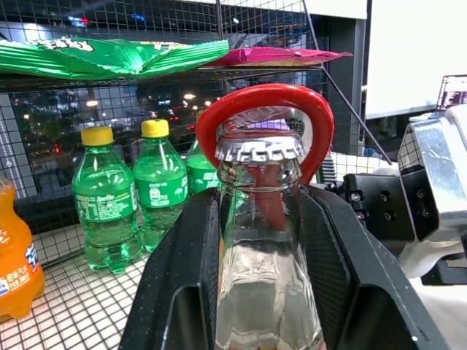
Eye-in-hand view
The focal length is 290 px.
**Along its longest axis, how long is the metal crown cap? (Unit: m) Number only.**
0.028

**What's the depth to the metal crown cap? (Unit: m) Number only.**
0.090

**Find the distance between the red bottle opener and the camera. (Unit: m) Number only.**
0.093

